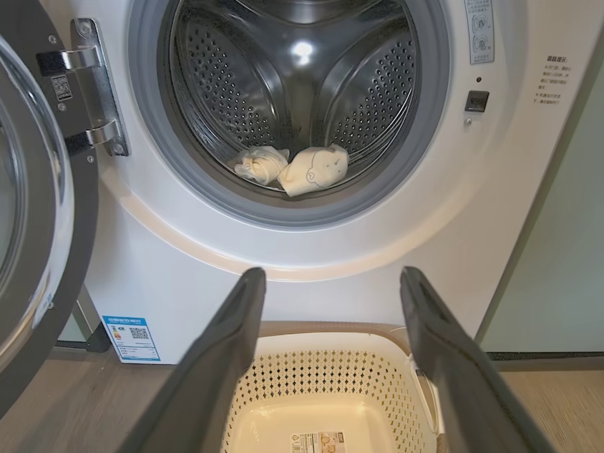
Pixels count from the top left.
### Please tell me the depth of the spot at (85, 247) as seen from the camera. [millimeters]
I'd estimate 392 millimeters.

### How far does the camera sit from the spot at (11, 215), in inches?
Maybe 11.9 inches.

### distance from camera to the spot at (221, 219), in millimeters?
Approximately 468 millimeters.

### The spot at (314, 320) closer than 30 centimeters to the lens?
No

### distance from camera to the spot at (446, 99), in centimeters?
It's about 36.1 centimeters away.

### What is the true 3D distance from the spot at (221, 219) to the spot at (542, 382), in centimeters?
Around 64.1 centimeters, point to point.

